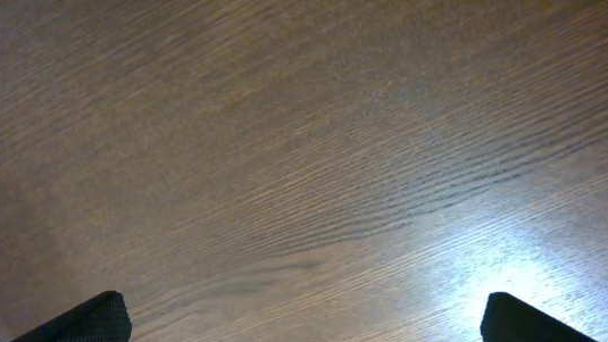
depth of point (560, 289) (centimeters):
27.2
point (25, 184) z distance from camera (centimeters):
27.6
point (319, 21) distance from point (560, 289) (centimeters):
26.2
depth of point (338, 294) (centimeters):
28.2
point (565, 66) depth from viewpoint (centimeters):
24.1
